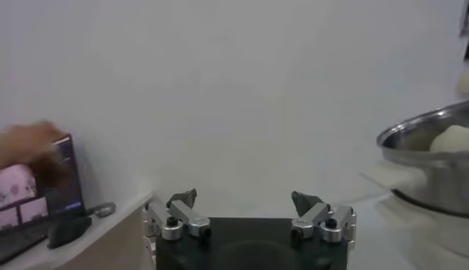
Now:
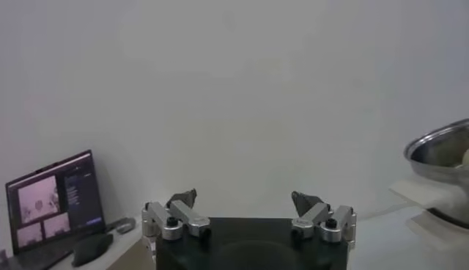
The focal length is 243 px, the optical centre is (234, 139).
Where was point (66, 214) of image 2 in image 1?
[44, 199]
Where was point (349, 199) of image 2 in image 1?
[327, 187]
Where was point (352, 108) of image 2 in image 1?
[333, 98]
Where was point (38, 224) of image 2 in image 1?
[14, 208]
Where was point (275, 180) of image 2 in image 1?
[257, 168]
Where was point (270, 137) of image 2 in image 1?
[253, 125]
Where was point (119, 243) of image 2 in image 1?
[98, 226]
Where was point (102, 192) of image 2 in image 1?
[82, 177]
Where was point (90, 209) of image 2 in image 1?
[69, 194]
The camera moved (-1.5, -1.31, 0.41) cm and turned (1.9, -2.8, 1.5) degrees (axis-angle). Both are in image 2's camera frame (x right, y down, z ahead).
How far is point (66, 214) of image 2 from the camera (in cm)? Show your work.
In image 1: (44, 199)
Lens distortion: small
Corrected for the turn = (44, 199) rotated by (-1.9, 2.8, -1.5) degrees = (63, 210)
Parallax in y = 210 - 214 = -4 px, too small to triangulate
Depth ≈ 76.7 cm
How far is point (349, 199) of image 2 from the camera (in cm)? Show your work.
In image 1: (327, 187)
Lens distortion: small
Corrected for the turn = (327, 187) rotated by (-1.9, 2.8, -1.5) degrees = (343, 194)
Parallax in x = 343 - 349 = -6 px, too small to triangulate
Depth ≈ 64.2 cm
